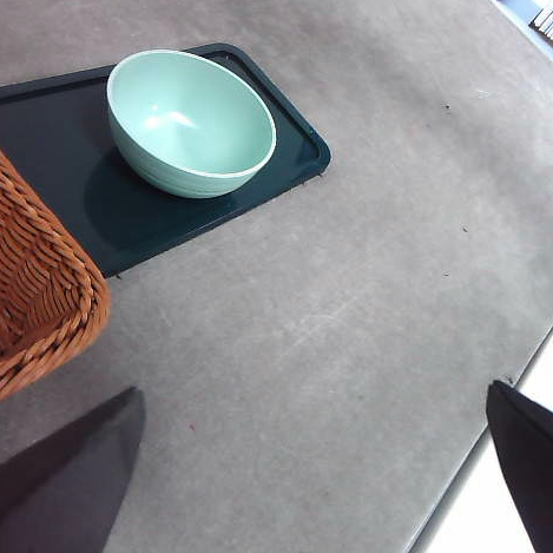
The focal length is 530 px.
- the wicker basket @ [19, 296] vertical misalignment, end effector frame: down by 2 inches
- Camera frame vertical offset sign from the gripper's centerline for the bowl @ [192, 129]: up
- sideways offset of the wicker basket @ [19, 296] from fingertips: left by 7 inches
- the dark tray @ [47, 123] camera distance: 15 inches
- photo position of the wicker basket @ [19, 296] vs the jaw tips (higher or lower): higher
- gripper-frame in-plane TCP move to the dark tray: left by 8 inches, then up by 1 inch
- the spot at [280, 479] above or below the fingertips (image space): below
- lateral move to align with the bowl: left by 4 inches
